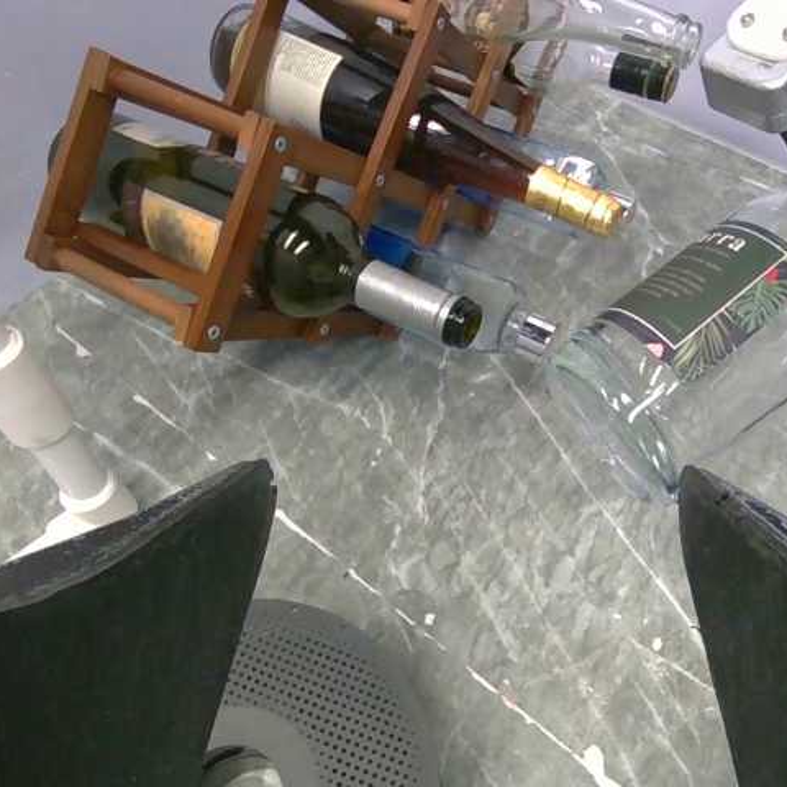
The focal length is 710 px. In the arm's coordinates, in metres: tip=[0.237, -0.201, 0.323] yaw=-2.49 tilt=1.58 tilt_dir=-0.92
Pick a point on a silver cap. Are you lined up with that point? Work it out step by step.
Silver cap: at (545, 323)
Going straight down, the gripper lands at: (475, 786)
Offset right in the picture ~ 0.039 m
Offset up in the picture ~ 0.264 m
Picture right, in the arm's axes = (cos(yaw), sin(yaw)) = (cos(-2.49), sin(-2.49)) = (-0.795, -0.606)
Picture up, in the arm's axes = (-sin(yaw), cos(yaw)) = (0.606, -0.795)
Move = offset right * picture right + offset up * picture up = 0.039 * (-0.795, -0.606) + 0.264 * (0.606, -0.795) = (0.129, -0.234) m
Goal = tip + move = (0.237, -0.201) + (0.129, -0.234) = (0.366, -0.435) m
Distance to move = sqrt(0.129**2 + (-0.234)**2) = 0.267 m
Lined up (within 0.02 m)? 0.267 >= 0.02, so no
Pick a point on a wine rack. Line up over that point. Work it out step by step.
Wine rack: at (76, 246)
Going straight down, the gripper lands at: (475, 786)
Offset right in the picture ~ -0.239 m
Offset up in the picture ~ 0.241 m
Picture right, in the arm's axes = (cos(yaw), sin(yaw)) = (cos(-2.49), sin(-2.49)) = (-0.795, -0.606)
Picture up, in the arm's axes = (-sin(yaw), cos(yaw)) = (0.606, -0.795)
Move = offset right * picture right + offset up * picture up = -0.239 * (-0.795, -0.606) + 0.241 * (0.606, -0.795) = (0.336, -0.047) m
Goal = tip + move = (0.237, -0.201) + (0.336, -0.047) = (0.573, -0.248) m
Distance to move = sqrt(0.336**2 + (-0.047)**2) = 0.339 m
Already lined up (within 0.02 m)? 0.339 >= 0.02, so no
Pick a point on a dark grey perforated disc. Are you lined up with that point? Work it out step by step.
Dark grey perforated disc: at (312, 673)
Going straight down, the gripper lands at: (475, 786)
Offset right in the picture ~ -0.084 m
Offset up in the picture ~ 0.038 m
Picture right, in the arm's axes = (cos(yaw), sin(yaw)) = (cos(-2.49), sin(-2.49)) = (-0.795, -0.606)
Picture up, in the arm's axes = (-sin(yaw), cos(yaw)) = (0.606, -0.795)
Move = offset right * picture right + offset up * picture up = -0.084 * (-0.795, -0.606) + 0.038 * (0.606, -0.795) = (0.090, 0.021) m
Goal = tip + move = (0.237, -0.201) + (0.090, 0.021) = (0.327, -0.180) m
Distance to move = sqrt(0.090**2 + 0.021**2) = 0.092 m
Lined up (within 0.02 m)? 0.092 >= 0.02, so no
